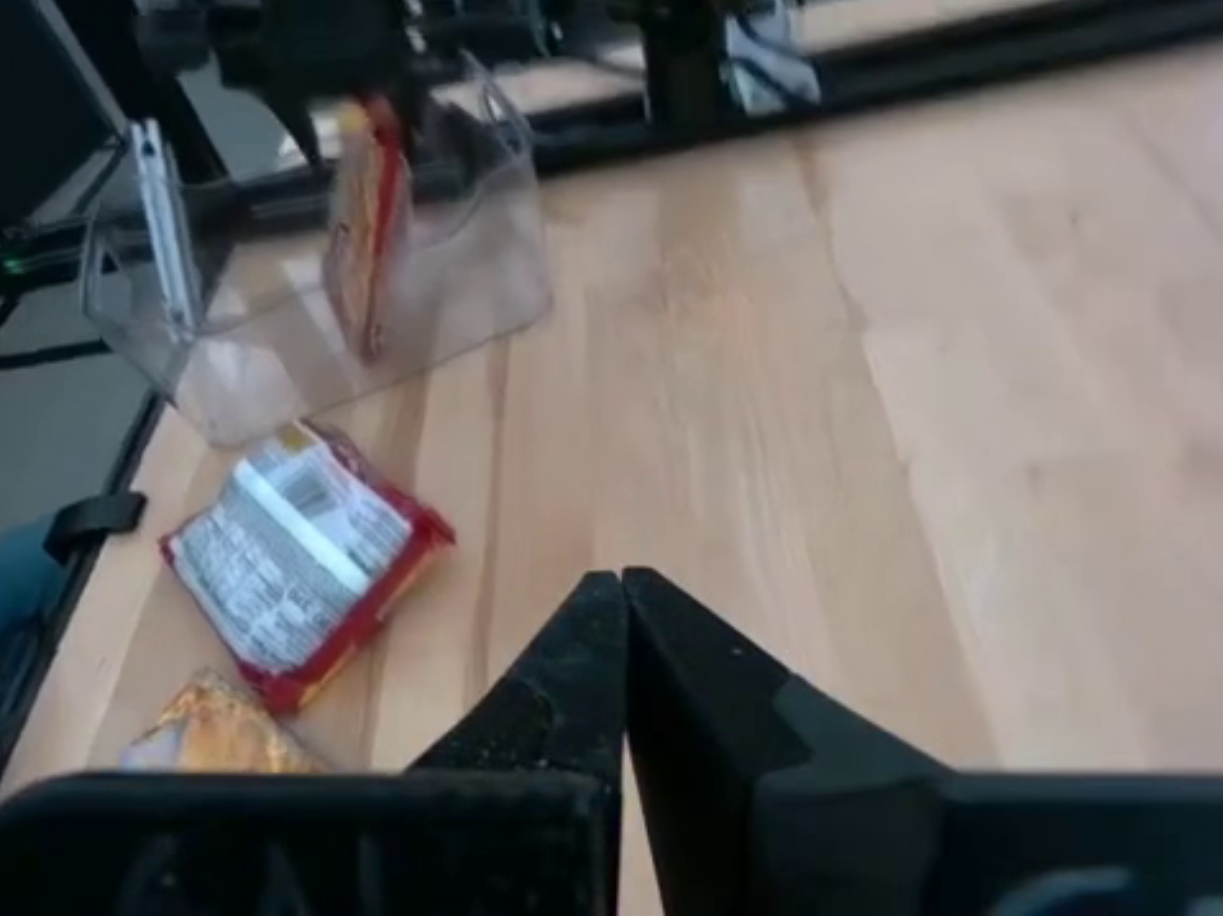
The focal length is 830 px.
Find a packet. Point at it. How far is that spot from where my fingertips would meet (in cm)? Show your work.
Where the fingertips would meet: at (614, 600), depth ≈ 10.9 cm
Packet: at (300, 559), depth ≈ 36.3 cm
Ahead = object depth − fingertip depth = 36.3 − 10.9 = 25.4 cm
Right of the fingertips ≈ -11.3 cm
Down from the fingertips ≈ 2.5 cm
Straight-line distance = √(ahead² + right² + down²) = √(25.4² + (-11.3)² + 2.5²) = 27.9 cm
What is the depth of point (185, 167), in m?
0.586
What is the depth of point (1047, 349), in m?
0.383
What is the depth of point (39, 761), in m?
0.372
